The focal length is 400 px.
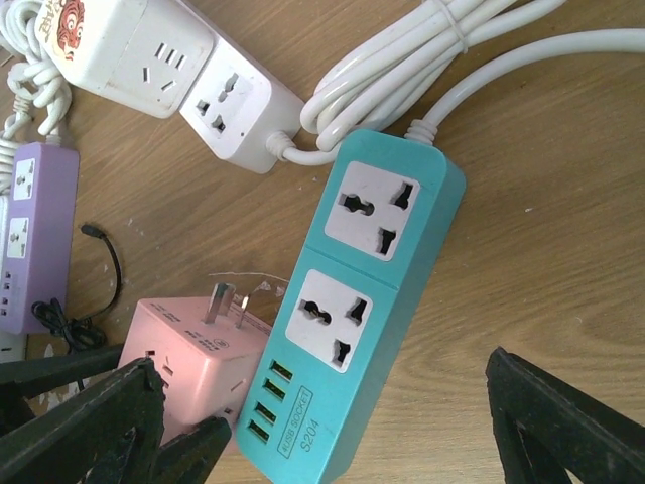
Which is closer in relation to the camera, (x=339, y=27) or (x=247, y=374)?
(x=247, y=374)

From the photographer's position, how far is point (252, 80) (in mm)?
200

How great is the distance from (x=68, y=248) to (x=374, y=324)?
0.302 m

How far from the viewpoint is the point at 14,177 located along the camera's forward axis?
338 millimetres

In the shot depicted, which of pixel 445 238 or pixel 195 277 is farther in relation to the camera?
pixel 195 277

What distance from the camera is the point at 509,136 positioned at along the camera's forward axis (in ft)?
0.535

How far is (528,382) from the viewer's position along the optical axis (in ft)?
0.258

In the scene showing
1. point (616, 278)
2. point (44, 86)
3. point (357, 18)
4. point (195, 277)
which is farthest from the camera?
point (44, 86)

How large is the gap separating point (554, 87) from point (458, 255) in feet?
0.253

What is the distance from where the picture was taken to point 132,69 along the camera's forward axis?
0.632 feet

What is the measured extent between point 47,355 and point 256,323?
0.249 m

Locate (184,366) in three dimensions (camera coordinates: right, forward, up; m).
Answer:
(-0.058, 0.165, -0.052)

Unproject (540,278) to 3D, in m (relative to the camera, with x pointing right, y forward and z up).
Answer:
(0.085, 0.153, -0.014)

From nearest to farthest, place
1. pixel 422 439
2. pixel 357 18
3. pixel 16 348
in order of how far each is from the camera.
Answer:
pixel 422 439, pixel 357 18, pixel 16 348

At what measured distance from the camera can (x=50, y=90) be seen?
329mm

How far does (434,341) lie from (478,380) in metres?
0.023

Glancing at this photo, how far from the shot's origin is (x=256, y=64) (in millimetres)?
217

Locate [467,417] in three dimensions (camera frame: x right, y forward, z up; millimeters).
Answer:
(59, 162, -72)

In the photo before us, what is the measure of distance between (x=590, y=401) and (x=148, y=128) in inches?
12.16

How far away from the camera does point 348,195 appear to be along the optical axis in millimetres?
167

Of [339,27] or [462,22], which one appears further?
[339,27]

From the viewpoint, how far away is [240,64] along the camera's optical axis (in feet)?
0.674

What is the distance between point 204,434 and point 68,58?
0.178 meters
